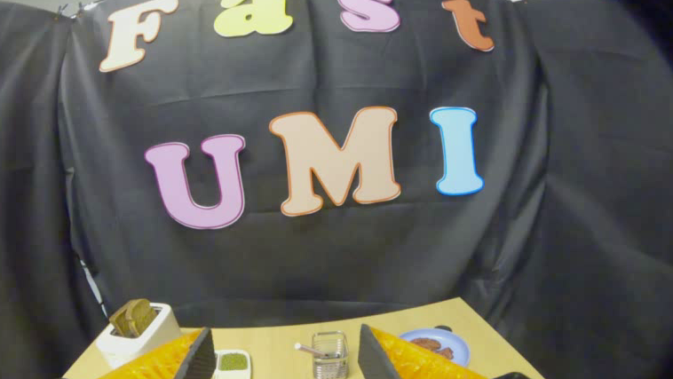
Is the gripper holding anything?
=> No, the gripper's fingers are apart with nothing held between them.
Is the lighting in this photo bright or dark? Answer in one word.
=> Bright
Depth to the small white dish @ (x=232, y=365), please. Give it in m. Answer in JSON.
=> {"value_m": 0.500}
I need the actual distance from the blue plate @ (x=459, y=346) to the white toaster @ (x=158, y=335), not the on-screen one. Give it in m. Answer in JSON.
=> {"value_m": 0.667}
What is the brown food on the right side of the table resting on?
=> The brown food is on a light blue plate.
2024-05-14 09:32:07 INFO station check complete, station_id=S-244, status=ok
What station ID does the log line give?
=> Station ID S-244
